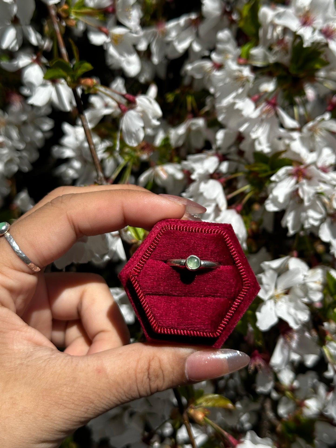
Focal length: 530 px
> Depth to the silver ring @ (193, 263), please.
approx. 201mm
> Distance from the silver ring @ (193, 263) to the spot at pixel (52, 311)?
approx. 99mm
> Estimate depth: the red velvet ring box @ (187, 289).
approx. 210mm
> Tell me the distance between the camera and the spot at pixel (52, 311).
approx. 267mm
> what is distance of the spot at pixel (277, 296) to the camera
approx. 278mm
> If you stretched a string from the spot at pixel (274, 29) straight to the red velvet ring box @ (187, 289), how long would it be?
approx. 157mm
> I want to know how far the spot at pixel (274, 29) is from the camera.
approx. 284mm
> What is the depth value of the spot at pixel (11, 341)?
approx. 212mm
